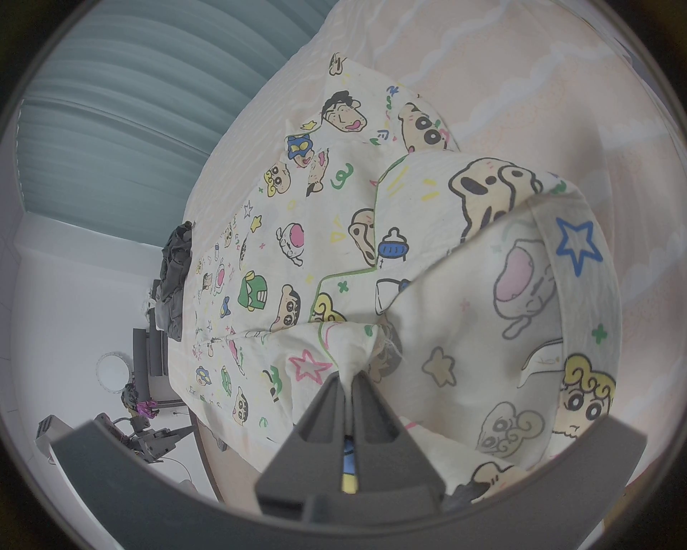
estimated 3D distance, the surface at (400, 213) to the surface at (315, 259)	7.9 centimeters
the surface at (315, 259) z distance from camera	14.9 centimeters
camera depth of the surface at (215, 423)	26.9 centimeters
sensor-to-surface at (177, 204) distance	144.6 centimeters
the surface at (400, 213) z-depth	9.6 centimeters
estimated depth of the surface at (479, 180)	6.4 centimeters
